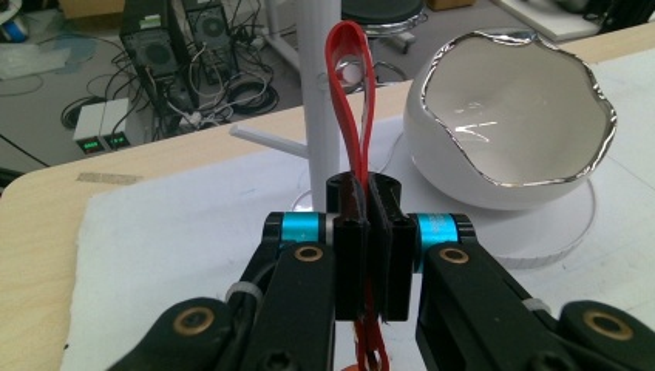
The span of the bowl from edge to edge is one hundred twenty-six millimetres.
